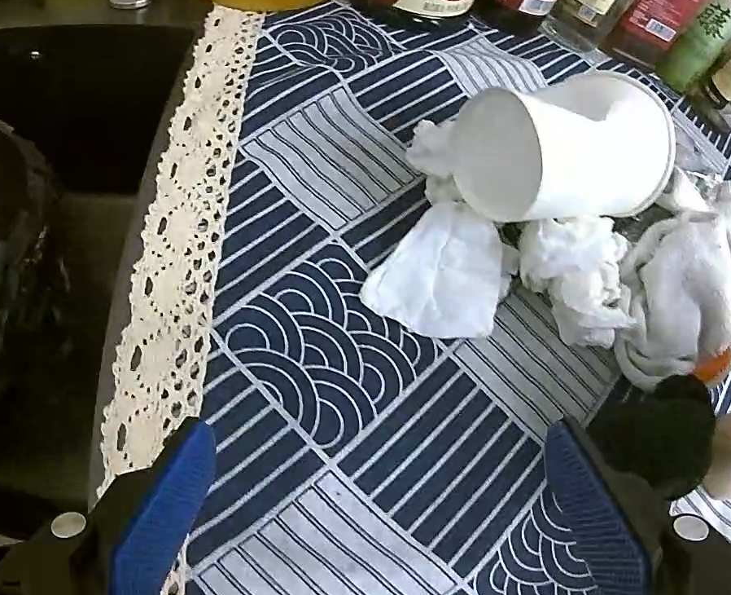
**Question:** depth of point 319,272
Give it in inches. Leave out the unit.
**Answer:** 8.9

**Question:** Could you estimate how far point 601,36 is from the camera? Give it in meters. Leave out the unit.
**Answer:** 0.360

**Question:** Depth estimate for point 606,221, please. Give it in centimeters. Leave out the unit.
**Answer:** 21.5

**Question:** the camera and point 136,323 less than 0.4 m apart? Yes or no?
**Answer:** yes

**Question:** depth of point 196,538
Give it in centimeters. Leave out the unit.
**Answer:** 16.6

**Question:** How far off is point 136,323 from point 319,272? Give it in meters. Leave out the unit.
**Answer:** 0.084

